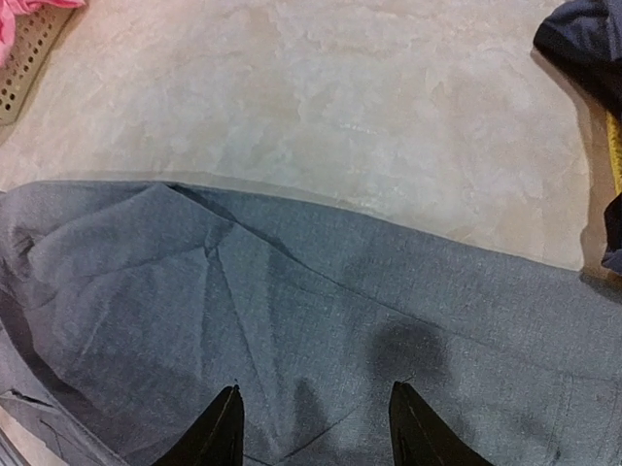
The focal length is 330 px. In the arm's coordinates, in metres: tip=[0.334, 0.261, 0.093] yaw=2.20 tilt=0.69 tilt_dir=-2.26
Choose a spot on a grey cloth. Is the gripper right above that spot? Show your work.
Grey cloth: pixel (152, 295)
Spot straight below the gripper: (344, 362)
Gap right in the image ≈ -0.115 m
Gap up in the image ≈ 0.036 m
Image right, in the arm's axes = (cos(yaw), sin(yaw)) = (cos(2.20), sin(2.20)) = (-0.589, 0.808)
Image up, in the arm's axes = (-sin(yaw), cos(yaw)) = (-0.808, -0.589)
Move = gap right × image right + gap up × image up = -0.115 × (-0.589, 0.808) + 0.036 × (-0.808, -0.589) = (0.039, -0.114) m
New position = tip + move = (0.334, 0.261) + (0.039, -0.114) = (0.373, 0.147) m
Length of the move = √(0.039² + (-0.114)²) = 0.120 m
Lined up (within 0.02 m)? 0.120 ≥ 0.02, so no
